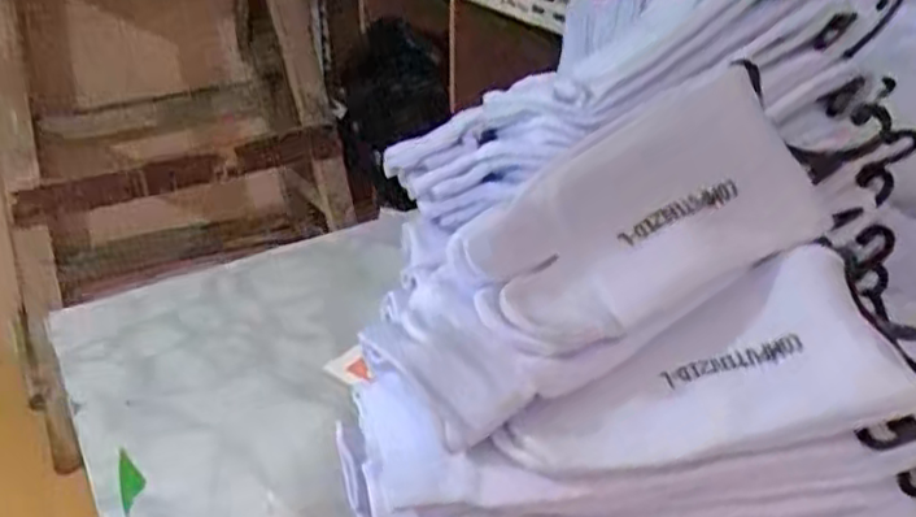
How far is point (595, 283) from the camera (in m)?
0.314
